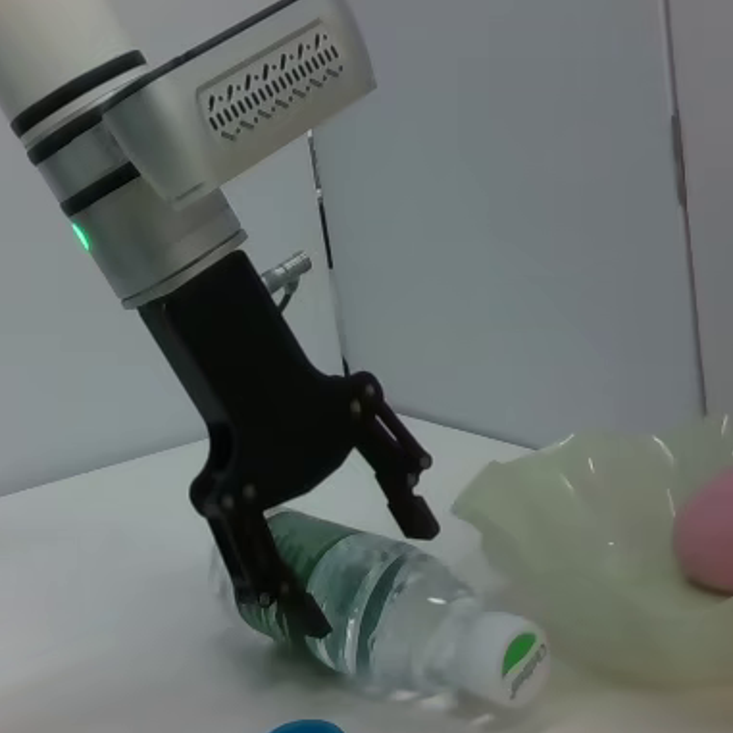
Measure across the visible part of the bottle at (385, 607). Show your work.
Actual span ≈ 6.1 cm
Endpoints: (351, 676), (416, 548)
Apparent span = √((416 - 351)² + (676 - 548)²) = 144 px
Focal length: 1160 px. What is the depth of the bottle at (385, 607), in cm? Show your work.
Distance from the camera = focal length × actual span / apparent span = 1160 × 6.1 / 144 = 49.1 cm
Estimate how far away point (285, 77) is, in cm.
39.4
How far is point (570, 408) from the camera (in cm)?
75.0
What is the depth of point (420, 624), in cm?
47.3
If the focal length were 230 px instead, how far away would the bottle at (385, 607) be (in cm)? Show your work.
Distance from the camera = focal length × actual span / apparent span = 230 × 6.1 / 144 = 9.7 cm
